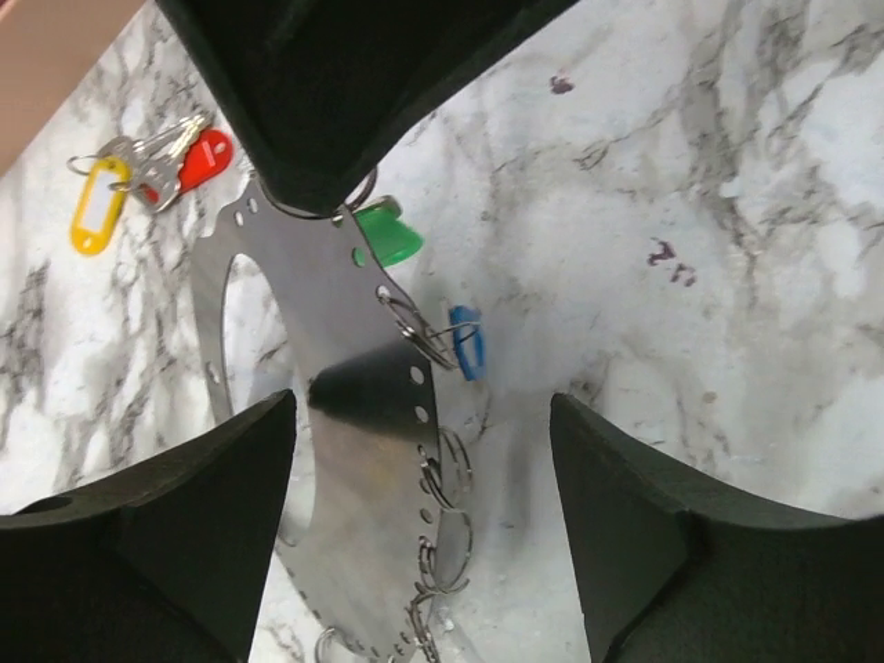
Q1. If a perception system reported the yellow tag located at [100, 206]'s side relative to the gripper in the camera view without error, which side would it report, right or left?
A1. left

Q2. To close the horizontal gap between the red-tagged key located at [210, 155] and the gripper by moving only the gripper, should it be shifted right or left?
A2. left

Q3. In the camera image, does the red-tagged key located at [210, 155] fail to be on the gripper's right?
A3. yes

